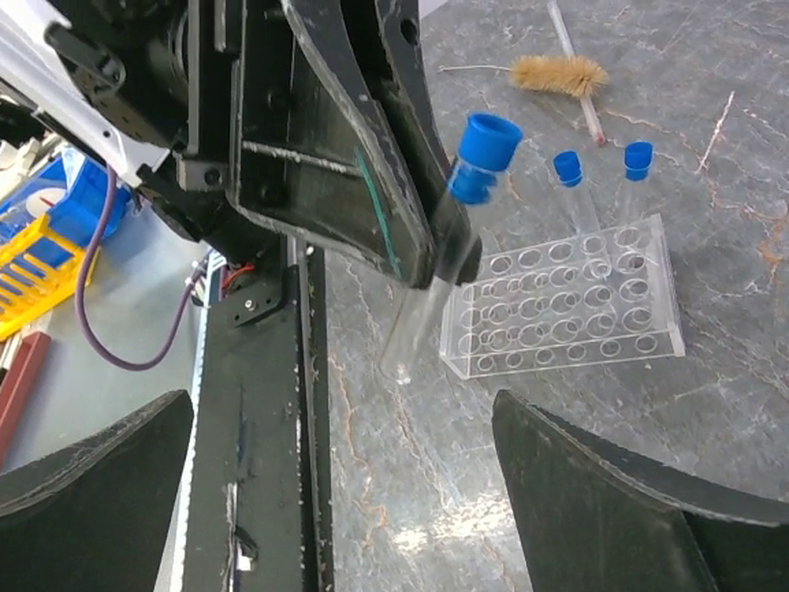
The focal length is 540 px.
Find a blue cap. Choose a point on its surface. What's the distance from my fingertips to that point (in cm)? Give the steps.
Where the fingertips would meet: at (342, 404), depth ≈ 14.9 cm
Blue cap: at (639, 153), depth ≈ 26.8 cm
Forward = object depth − fingertip depth = 26.8 − 14.9 = 11.9 cm
Right of the fingertips ≈ 14.9 cm
Down from the fingertips ≈ -11.0 cm
Straight-line distance = √(forward² + right² + down²) = √(11.9² + 14.9² + (-11.0)²) = 22.0 cm
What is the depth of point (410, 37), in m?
0.166
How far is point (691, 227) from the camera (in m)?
0.324
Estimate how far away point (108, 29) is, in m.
0.254
